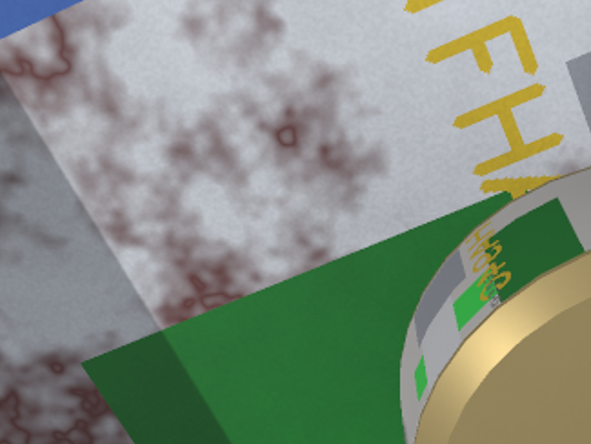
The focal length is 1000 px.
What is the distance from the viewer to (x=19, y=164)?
0.559 feet

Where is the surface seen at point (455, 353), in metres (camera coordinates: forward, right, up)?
(0.148, 0.024, -0.020)

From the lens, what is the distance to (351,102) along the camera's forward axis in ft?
0.538

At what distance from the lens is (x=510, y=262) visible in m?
0.151

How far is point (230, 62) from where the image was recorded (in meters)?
0.162

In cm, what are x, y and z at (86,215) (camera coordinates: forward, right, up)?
(17.4, -3.6, 0.1)

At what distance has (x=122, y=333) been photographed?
0.184 meters

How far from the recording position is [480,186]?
0.556 ft

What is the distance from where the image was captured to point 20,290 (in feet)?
0.593

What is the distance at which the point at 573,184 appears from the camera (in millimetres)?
160

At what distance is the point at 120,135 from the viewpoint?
168 mm
